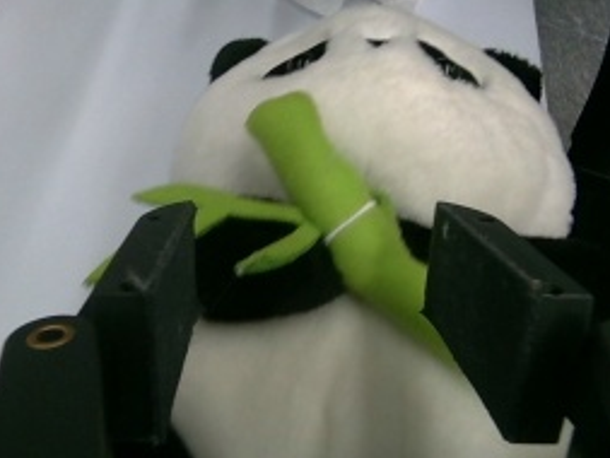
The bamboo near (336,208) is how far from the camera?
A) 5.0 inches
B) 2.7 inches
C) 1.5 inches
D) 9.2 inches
A
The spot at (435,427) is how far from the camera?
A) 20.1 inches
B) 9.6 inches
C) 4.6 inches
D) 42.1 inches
C
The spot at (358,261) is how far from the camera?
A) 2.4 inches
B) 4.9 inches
B
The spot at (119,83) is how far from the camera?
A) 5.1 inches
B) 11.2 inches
B
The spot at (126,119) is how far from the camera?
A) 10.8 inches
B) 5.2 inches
A
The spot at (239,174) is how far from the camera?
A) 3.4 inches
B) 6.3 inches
B
